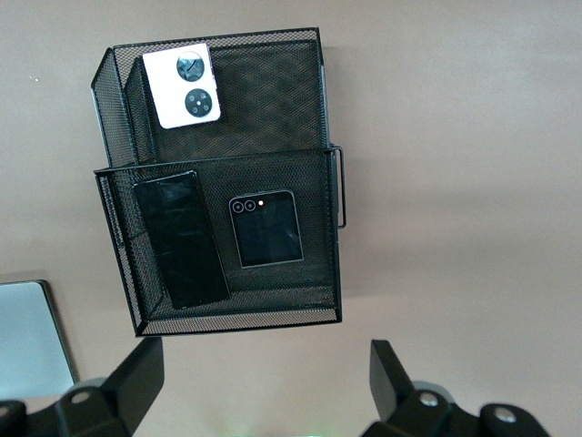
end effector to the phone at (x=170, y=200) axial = 23 cm
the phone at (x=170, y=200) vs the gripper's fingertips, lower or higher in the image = higher
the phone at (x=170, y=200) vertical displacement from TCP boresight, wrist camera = up by 5 cm
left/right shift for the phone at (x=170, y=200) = left by 12 cm
